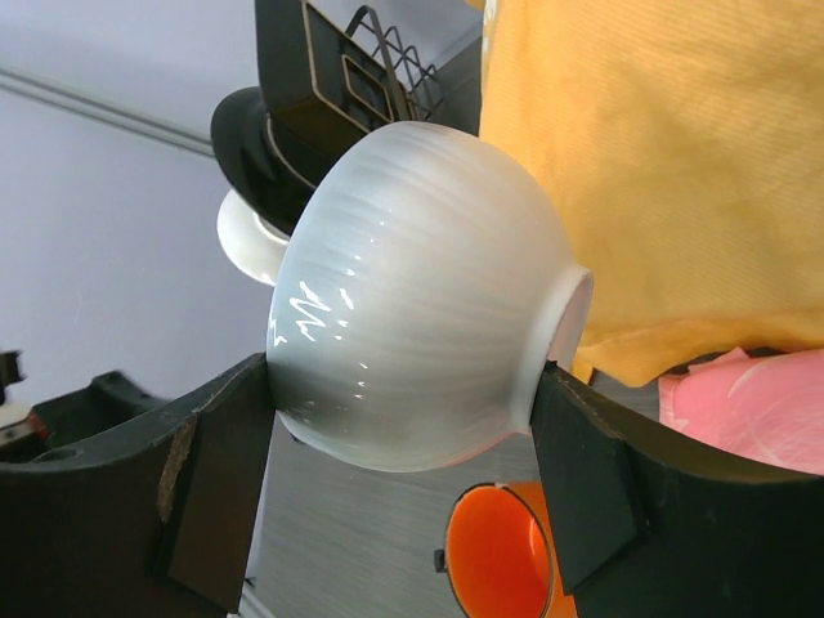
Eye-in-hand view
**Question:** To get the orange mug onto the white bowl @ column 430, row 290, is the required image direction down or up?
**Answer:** up

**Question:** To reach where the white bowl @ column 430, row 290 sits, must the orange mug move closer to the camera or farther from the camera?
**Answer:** closer

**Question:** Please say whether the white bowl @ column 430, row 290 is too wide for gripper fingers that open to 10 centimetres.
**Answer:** No

